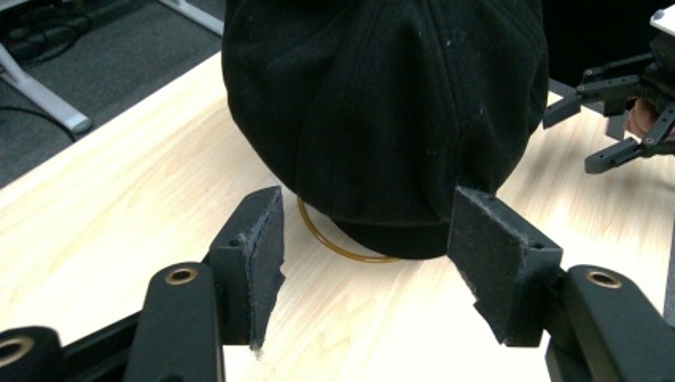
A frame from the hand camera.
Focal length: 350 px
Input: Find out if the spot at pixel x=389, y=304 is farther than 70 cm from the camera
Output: Nope
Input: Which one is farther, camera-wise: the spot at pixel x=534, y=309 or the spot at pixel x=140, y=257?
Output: In this photo, of the spot at pixel x=534, y=309 and the spot at pixel x=140, y=257, the more distant one is the spot at pixel x=140, y=257.
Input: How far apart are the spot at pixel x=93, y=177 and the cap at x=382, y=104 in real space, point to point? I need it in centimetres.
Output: Straight-line distance, the spot at pixel x=93, y=177 to the cap at x=382, y=104: 34 cm.
